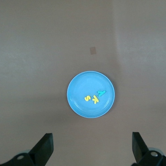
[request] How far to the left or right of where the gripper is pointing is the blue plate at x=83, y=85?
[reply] 2.7 inches to the left
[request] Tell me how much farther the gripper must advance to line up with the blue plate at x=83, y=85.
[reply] about 16.1 inches
